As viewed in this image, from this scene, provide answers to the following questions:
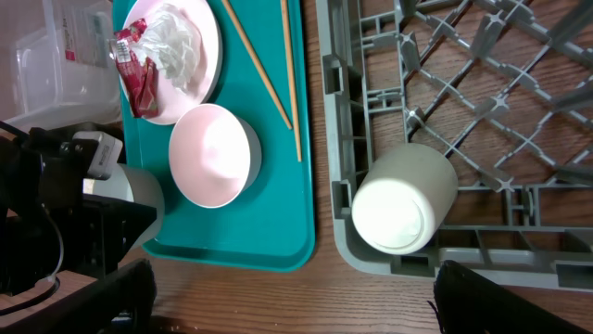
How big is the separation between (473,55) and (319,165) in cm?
17.9

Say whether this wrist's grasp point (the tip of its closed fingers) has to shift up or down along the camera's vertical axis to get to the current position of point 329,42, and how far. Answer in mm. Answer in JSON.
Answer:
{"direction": "up", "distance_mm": 126}

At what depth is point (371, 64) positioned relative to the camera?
30.5 cm

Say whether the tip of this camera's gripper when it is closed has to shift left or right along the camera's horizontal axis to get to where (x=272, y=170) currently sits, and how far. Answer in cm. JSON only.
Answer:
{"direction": "left", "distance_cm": 2.5}

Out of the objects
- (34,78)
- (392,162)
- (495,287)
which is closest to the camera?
(495,287)

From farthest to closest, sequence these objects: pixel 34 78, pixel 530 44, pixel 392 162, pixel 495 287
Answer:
pixel 34 78
pixel 530 44
pixel 392 162
pixel 495 287

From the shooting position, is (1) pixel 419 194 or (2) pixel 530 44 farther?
(2) pixel 530 44

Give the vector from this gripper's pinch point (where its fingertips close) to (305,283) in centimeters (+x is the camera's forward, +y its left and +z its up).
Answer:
(26.6, -1.4, -10.6)

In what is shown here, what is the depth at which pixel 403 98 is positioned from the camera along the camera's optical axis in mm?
282

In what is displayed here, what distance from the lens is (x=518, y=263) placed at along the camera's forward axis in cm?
19.7

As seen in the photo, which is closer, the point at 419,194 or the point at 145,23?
the point at 419,194

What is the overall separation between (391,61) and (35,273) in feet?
1.171

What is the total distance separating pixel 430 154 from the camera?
0.240m

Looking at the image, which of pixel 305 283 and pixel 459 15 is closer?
pixel 459 15

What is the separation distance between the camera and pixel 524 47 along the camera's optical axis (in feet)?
0.825

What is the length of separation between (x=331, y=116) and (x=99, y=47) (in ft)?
1.277

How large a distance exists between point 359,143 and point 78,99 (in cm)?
37.5

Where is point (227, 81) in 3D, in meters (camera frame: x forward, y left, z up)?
(0.382, 0.084, 0.108)

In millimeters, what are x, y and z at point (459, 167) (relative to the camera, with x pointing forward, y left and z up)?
(278, -154, -1)

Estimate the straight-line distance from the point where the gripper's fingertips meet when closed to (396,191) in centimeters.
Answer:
12.4

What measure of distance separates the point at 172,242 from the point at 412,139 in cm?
36.3

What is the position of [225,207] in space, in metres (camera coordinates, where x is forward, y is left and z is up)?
(0.400, 0.091, -0.055)

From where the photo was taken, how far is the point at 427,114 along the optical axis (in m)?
0.288

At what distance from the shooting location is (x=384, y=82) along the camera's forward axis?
30.1 cm

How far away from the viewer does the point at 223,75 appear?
385 mm

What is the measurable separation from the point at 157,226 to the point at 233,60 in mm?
232

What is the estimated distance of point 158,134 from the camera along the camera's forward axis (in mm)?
443
